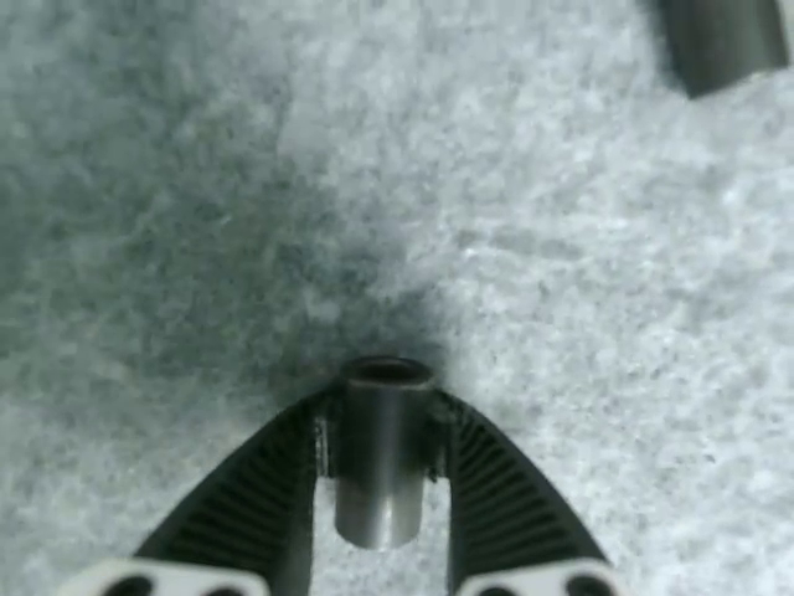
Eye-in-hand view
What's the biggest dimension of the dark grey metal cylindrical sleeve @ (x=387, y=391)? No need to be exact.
4 cm.

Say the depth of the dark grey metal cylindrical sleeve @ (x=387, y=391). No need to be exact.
10 cm.

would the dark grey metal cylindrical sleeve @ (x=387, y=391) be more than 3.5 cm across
No.

